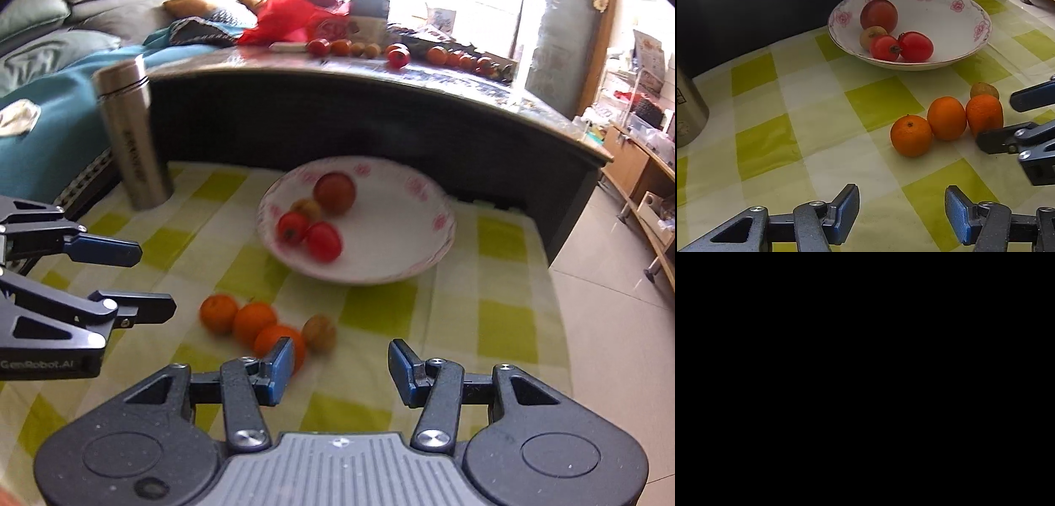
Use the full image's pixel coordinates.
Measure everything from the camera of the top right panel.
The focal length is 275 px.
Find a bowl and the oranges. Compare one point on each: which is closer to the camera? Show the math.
Bowl: at (978, 42), depth ≈ 27.2 cm
Oranges: at (946, 118), depth ≈ 20.5 cm
Compare the depths: 20.5 < 27.2
Answer: oranges
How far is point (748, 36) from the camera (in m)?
0.285
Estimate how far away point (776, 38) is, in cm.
31.0
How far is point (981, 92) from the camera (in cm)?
22.4
